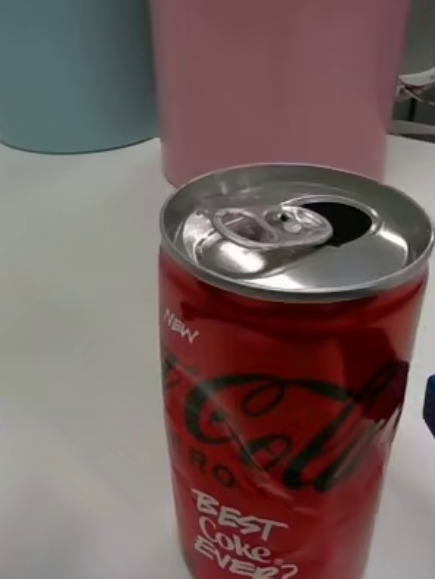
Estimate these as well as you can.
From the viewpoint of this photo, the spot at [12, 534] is 169 mm away.
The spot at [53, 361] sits 229 mm from the camera.
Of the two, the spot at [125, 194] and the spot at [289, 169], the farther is the spot at [125, 194].
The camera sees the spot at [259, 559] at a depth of 129 mm.
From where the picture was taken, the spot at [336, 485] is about 115 mm away.
